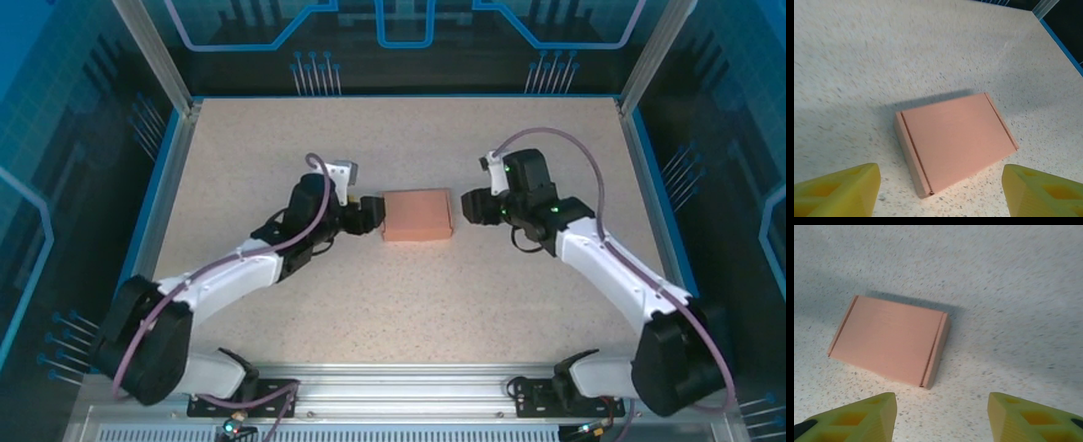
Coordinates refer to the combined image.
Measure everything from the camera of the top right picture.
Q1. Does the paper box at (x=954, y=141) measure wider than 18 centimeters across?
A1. No

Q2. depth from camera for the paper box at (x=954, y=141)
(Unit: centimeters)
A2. About 22.1 centimeters

